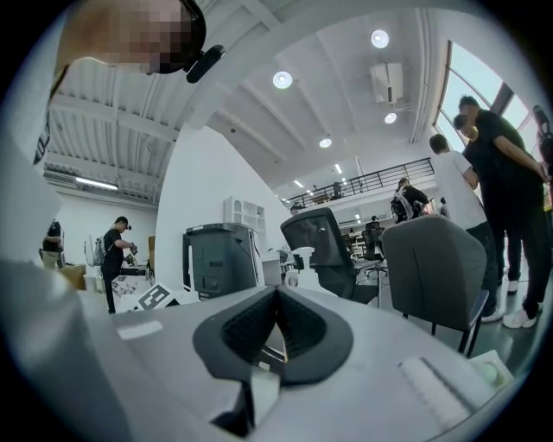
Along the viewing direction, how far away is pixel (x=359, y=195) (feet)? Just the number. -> 16.5
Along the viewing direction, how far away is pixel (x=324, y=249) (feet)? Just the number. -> 2.4
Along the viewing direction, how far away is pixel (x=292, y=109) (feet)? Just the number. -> 14.1
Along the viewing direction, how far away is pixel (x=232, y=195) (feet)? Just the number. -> 8.3
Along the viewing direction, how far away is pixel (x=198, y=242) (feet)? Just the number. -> 3.4
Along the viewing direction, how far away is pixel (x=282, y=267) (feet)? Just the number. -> 10.4
